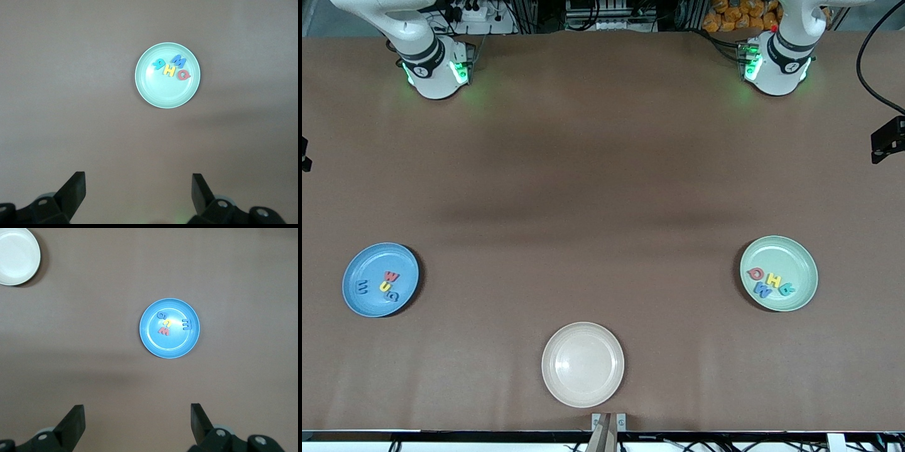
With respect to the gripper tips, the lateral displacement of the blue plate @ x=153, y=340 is 1.0 in to the right.
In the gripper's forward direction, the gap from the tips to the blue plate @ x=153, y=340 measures 17.6 in.
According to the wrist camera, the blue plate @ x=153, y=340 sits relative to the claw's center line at 0.4 in up.
